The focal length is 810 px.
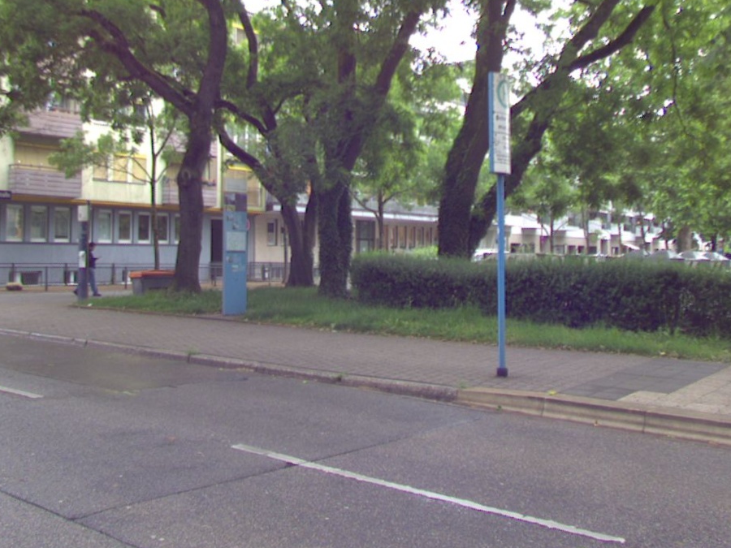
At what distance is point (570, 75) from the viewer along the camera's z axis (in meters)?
19.7

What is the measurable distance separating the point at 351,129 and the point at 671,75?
12.5m

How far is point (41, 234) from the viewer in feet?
129

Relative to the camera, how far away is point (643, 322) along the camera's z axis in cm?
1404

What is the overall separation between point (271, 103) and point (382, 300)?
7.94 metres

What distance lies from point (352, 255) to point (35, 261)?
2401 centimetres

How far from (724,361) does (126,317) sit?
11.9 meters

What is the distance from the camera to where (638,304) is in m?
14.0

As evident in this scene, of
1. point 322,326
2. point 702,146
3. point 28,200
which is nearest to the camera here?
point 322,326

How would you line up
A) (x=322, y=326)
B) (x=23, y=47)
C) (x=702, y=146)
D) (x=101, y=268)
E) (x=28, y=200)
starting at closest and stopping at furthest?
(x=322, y=326) → (x=23, y=47) → (x=702, y=146) → (x=28, y=200) → (x=101, y=268)

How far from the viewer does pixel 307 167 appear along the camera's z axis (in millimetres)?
17045

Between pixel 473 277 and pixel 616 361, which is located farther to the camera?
pixel 473 277

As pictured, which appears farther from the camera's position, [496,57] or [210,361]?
[496,57]

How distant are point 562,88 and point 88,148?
28.7 metres

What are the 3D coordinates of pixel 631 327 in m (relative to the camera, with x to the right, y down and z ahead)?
(4.48, 0.87, 14.09)

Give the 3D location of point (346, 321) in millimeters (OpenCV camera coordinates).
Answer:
(-358, 827, 14585)

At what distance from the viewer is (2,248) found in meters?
37.3

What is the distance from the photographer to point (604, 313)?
14418 millimetres

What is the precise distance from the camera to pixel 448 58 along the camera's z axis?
72.7 ft

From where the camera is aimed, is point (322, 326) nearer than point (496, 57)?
Yes

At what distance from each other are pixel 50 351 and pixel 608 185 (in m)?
15.3

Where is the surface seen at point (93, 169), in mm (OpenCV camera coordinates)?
(-13846, -5187, 40349)

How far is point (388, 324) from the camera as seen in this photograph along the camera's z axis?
13.9 meters
